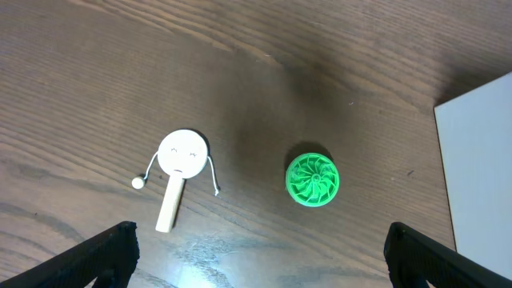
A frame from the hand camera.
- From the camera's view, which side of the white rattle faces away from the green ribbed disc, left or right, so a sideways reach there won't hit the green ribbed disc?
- left
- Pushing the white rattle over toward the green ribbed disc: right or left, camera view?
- right
